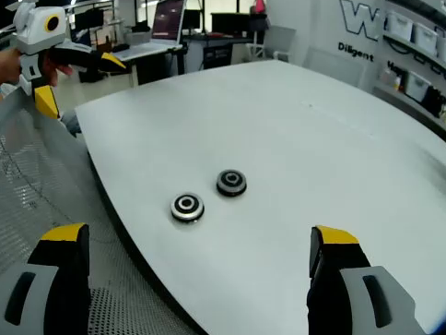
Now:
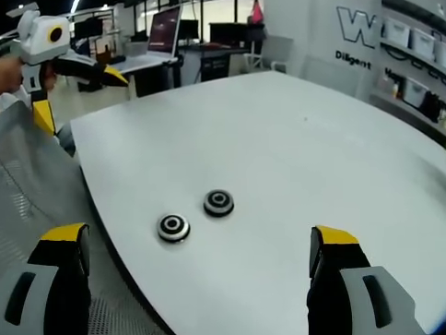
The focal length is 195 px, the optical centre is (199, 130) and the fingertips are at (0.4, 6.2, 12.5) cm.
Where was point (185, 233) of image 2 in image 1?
[199, 213]
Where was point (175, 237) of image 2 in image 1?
[189, 217]
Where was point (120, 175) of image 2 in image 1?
[128, 158]
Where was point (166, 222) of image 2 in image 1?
[180, 202]
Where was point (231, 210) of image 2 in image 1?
[244, 190]
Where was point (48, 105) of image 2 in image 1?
[50, 90]
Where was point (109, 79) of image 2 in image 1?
[107, 66]
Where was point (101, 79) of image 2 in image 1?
[99, 66]
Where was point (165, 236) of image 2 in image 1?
[179, 216]
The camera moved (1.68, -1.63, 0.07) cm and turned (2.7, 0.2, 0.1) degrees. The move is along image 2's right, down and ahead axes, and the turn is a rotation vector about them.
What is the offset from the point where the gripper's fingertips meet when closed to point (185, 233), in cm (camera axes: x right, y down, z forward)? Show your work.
Match in image 1: (199, 213)
Lens distortion: too large to triangulate
Depth ~ 21.7 cm
Right of the camera ~ -1.8 cm
Down from the camera ~ 12.7 cm
From the fingertips = (right, down, depth) - fingertips = (-1.8, 12.7, 21.7) - (0.4, 6.2, 12.5) = (-2.2, 6.5, 9.2) cm
If I closed now, would that point be between the fingertips? no
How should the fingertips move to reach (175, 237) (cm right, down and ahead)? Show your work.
Match in image 1: (189, 217)
Lens distortion: too large to triangulate
Depth ~ 21.2 cm
Right of the camera ~ -3.0 cm
Down from the camera ~ 13.1 cm
From the fingertips = (right, down, depth) - fingertips = (-3.0, 13.1, 21.2) - (0.4, 6.2, 12.5) = (-3.4, 6.9, 8.7) cm
If I closed now, would that point be between the fingertips? no
